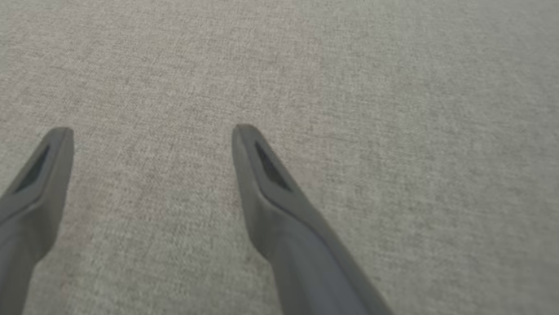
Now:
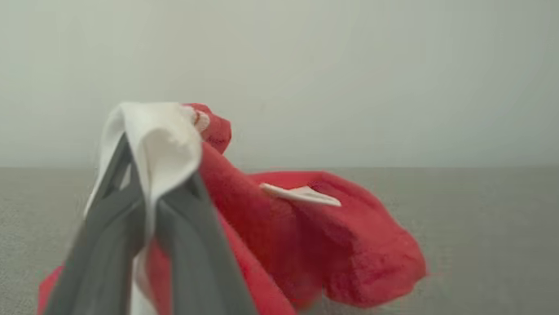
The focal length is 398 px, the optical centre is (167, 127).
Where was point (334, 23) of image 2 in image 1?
out of view
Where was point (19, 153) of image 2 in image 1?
out of view
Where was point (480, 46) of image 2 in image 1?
out of view
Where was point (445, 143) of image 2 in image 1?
out of view
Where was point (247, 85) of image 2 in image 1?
out of view
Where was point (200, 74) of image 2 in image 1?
out of view
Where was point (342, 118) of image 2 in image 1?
out of view
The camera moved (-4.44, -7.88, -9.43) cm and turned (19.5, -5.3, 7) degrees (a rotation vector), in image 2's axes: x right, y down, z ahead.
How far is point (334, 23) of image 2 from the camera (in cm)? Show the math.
In image 1: out of view, so can't triangulate
Estimated depth ~ 49.2 cm
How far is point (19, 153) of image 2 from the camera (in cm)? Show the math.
In image 1: out of view, so can't triangulate
Estimated depth ~ 74.3 cm
